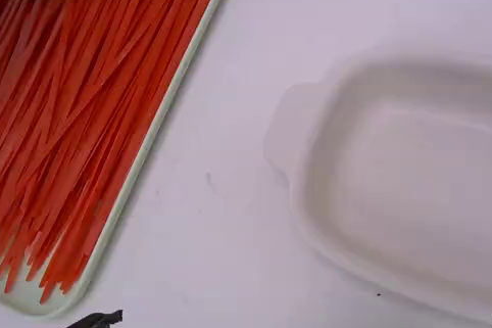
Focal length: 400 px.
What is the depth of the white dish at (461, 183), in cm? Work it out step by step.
Actual size: about 14.4 cm
Opposite edges: (432, 306), (472, 63)
Apparent size = sqrt((472 - 432)^2 + (306 - 63)^2) = 246 px
Distance from the camera = focal length * actual size / apparent size = 400 * 14.4 / 246 = 23.4 cm
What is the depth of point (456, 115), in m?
0.27
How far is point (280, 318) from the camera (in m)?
0.26
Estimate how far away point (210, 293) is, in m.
0.27
